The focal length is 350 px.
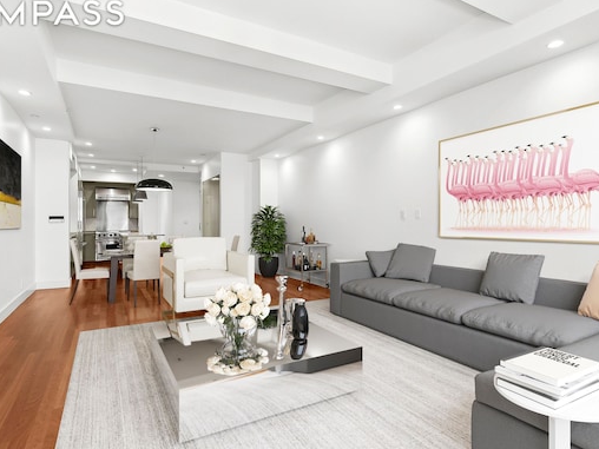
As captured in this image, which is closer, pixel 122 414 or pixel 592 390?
pixel 592 390

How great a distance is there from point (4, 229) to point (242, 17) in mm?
3560

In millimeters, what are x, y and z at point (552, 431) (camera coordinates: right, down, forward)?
(887, 730, 1236)

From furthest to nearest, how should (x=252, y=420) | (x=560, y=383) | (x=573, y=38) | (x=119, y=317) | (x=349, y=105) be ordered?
(x=349, y=105) → (x=119, y=317) → (x=573, y=38) → (x=252, y=420) → (x=560, y=383)

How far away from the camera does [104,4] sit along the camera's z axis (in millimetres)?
2624

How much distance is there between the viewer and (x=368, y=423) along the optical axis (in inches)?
78.0

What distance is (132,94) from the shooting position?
14.1ft

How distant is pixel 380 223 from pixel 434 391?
117 inches

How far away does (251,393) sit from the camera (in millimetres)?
1910

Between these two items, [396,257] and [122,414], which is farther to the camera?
[396,257]

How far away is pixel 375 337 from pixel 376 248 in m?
1.87

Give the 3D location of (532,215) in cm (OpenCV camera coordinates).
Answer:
(218, -9, 332)

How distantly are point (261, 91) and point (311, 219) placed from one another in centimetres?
264

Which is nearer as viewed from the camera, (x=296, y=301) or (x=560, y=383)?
(x=560, y=383)

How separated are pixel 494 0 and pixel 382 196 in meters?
2.71

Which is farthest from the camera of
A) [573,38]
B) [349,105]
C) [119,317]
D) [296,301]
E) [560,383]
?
[349,105]

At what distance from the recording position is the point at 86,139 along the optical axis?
6.63 m

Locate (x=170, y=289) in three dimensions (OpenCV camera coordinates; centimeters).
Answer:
(-151, 76, 400)

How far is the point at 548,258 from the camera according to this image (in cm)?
322

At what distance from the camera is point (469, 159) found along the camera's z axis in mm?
3862

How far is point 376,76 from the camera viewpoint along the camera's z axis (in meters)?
4.07

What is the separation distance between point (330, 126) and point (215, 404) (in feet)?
14.8

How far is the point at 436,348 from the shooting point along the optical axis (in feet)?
9.93
